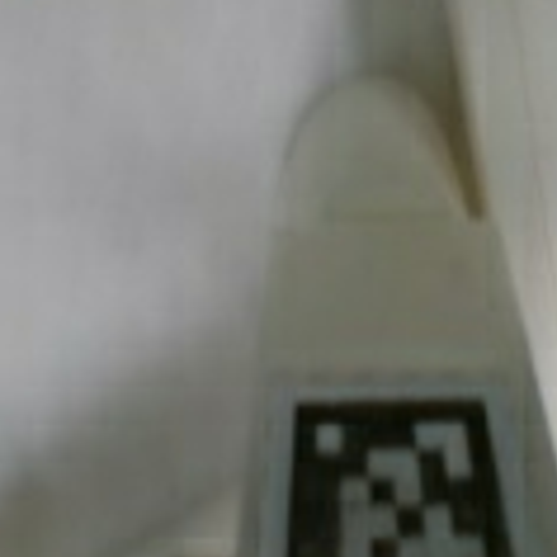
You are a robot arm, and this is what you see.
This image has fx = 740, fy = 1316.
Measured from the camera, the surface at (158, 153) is 5 inches away.
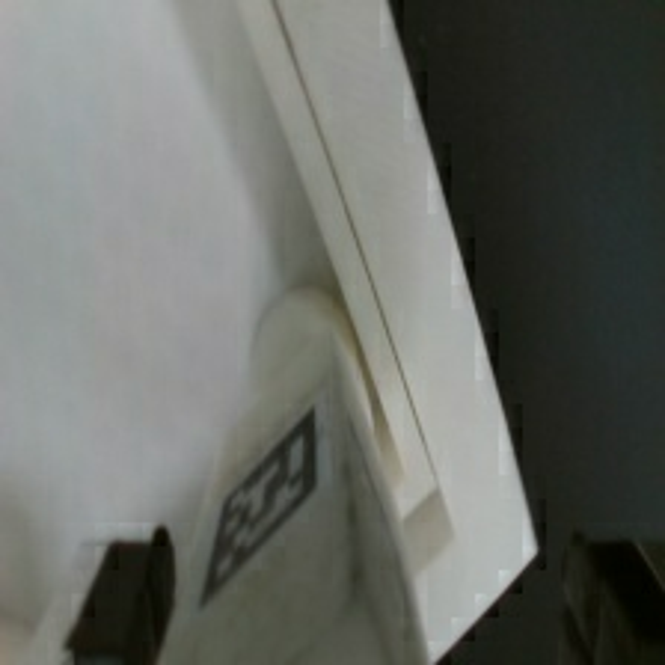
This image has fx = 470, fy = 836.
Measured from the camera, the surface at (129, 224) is 5 inches away.
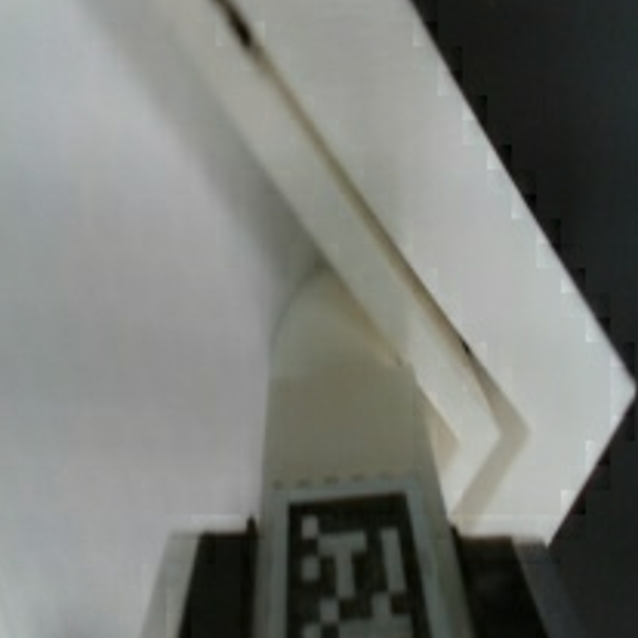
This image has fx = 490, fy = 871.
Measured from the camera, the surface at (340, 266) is 4 inches away.
